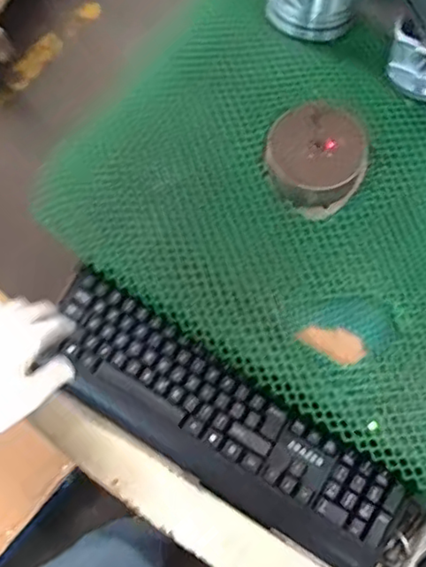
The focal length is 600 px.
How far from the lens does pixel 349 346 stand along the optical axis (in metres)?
0.584

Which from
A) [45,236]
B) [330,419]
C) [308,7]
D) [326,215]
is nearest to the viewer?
[330,419]

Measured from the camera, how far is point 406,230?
0.621 meters

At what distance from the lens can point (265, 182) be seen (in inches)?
25.16

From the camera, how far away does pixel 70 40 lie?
5.584 feet

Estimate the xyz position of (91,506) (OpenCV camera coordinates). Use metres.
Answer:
(-0.260, 0.478, 1.297)

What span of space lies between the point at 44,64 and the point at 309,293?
1.357 m

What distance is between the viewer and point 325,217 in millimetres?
629

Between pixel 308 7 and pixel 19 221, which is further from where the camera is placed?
pixel 19 221

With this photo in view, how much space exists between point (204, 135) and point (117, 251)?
0.162 metres

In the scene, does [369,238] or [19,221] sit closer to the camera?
[369,238]

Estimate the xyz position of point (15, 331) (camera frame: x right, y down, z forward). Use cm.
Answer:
(-18.1, 4.4, 55.9)

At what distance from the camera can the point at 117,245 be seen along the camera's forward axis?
2.092ft

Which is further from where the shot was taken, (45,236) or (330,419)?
(45,236)

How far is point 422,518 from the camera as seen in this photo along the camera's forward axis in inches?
24.76

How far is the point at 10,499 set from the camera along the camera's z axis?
3.973 ft

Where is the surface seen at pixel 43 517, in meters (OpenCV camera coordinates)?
(-0.357, 0.495, 1.282)

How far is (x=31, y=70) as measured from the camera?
166.5cm

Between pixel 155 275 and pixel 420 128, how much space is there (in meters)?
0.337

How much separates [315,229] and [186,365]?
206mm

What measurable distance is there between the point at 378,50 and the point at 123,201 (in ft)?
1.168

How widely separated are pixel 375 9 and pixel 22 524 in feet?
3.542

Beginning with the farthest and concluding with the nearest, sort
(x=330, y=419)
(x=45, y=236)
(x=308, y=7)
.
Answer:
(x=45, y=236) → (x=308, y=7) → (x=330, y=419)
